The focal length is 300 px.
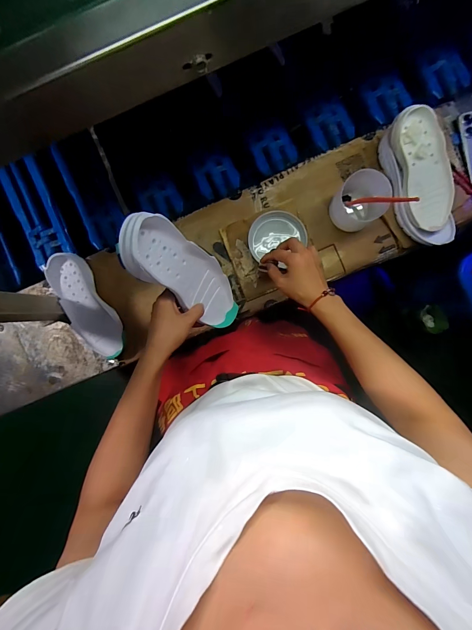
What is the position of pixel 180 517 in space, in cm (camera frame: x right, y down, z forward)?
(-3.9, 14.3, 21.1)

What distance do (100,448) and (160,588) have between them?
247 millimetres

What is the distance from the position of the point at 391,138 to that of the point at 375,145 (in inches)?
2.30

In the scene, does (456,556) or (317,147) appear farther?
(317,147)

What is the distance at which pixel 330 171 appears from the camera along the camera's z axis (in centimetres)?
64.3

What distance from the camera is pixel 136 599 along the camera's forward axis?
0.599 ft

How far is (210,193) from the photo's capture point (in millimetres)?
681

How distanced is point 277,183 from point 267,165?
0.070 metres

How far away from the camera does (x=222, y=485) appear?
8.77 inches

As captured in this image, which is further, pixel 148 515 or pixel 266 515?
pixel 148 515

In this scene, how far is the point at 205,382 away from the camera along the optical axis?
45.4cm

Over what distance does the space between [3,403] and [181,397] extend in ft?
1.751

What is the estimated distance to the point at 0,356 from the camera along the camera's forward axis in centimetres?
69.5

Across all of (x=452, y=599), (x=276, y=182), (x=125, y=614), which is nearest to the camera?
(x=452, y=599)

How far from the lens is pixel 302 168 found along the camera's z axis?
645 mm

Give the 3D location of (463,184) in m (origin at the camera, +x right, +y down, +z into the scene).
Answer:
(0.483, -0.276, 0.635)

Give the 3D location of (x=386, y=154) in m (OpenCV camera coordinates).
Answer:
(0.309, -0.329, 0.615)

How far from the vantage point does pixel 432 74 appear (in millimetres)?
677

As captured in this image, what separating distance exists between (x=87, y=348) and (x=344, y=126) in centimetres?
76.7

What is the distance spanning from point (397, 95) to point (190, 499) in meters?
0.889

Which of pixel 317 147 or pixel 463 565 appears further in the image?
pixel 317 147

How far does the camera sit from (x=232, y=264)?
0.643 meters

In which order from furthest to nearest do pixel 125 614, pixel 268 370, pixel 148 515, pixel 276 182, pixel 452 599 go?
pixel 276 182
pixel 268 370
pixel 148 515
pixel 125 614
pixel 452 599
